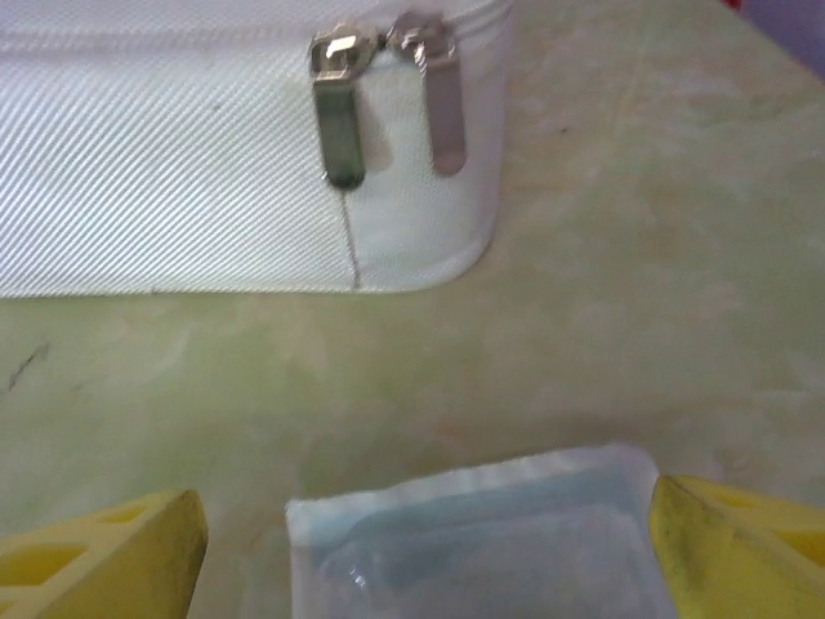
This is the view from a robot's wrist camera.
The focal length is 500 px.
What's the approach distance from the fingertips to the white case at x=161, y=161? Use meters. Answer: 0.07 meters.
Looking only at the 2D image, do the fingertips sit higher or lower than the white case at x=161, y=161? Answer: Lower.
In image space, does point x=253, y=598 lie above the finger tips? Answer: No.
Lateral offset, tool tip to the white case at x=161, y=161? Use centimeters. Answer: Left: 7 centimeters.
